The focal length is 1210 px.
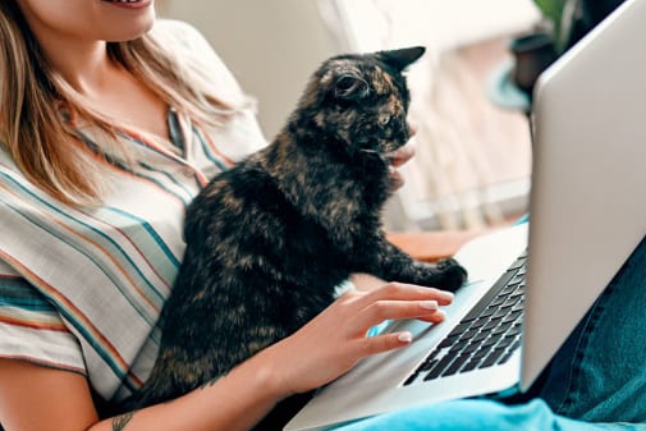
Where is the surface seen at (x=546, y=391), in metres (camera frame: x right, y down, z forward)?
(0.26, 0.20, 1.38)

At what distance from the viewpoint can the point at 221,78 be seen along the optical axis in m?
1.76

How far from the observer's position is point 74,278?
1.37 m

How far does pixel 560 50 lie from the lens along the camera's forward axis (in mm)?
2269

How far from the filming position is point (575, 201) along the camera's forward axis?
1.12 meters

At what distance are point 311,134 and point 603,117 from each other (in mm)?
363

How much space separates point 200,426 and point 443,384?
0.26 m

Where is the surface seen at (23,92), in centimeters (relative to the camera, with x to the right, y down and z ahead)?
(-35, -14, 143)

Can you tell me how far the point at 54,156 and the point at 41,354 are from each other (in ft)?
0.77

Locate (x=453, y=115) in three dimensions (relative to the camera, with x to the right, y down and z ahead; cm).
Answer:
(31, -23, 282)

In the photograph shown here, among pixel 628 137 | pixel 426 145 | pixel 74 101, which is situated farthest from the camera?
pixel 426 145

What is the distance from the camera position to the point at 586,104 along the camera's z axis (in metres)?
1.06

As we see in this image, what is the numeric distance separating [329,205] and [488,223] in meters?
1.62

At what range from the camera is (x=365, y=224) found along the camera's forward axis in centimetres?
136

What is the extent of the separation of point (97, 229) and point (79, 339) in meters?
0.12

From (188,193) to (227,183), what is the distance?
0.38ft

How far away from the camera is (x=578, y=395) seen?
1345mm

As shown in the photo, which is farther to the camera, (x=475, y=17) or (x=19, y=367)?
(x=475, y=17)

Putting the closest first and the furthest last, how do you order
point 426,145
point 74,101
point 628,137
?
point 628,137
point 74,101
point 426,145

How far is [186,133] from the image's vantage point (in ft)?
5.25

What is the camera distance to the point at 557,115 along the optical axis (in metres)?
1.00

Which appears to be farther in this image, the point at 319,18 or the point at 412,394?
the point at 319,18

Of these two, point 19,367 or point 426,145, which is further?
point 426,145
